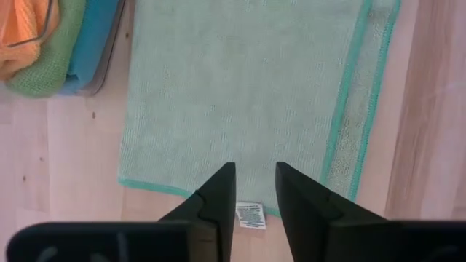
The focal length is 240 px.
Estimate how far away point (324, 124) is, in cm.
18.9
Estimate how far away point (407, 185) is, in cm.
18.3
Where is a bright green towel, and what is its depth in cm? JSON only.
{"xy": [256, 73], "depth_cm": 19.5}
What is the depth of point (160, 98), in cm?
21.4
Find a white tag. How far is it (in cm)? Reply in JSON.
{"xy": [250, 210], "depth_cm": 21.1}
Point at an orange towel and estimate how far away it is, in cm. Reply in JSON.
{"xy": [25, 22], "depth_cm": 14.8}
